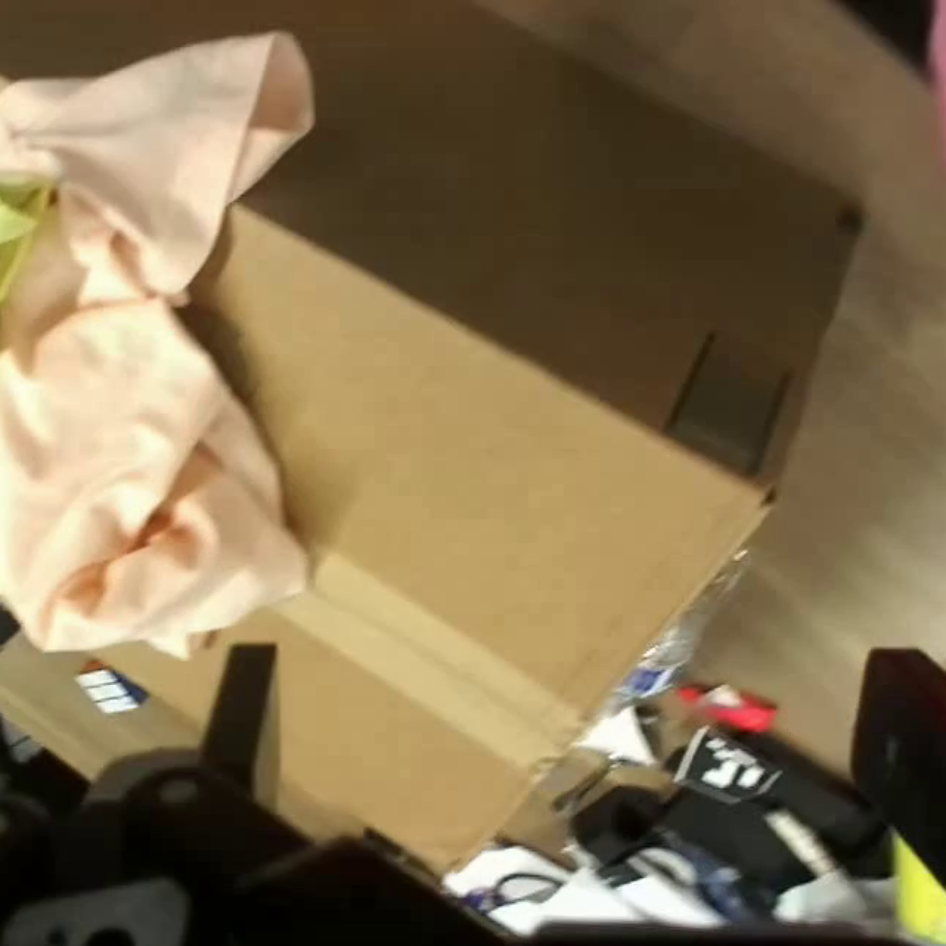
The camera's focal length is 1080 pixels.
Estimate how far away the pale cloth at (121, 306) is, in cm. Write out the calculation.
True span ~ 23.9 cm
Opposite edges: (117, 643), (124, 70)
Span in the image = sqrt((124 - 117)**2 + (643 - 70)**2) = 573 px
Depth = focal length * true span / span in the image = 1080 * 23.9 / 573 = 45.0 cm
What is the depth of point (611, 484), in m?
0.421
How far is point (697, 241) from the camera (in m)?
0.495
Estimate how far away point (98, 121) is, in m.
0.416
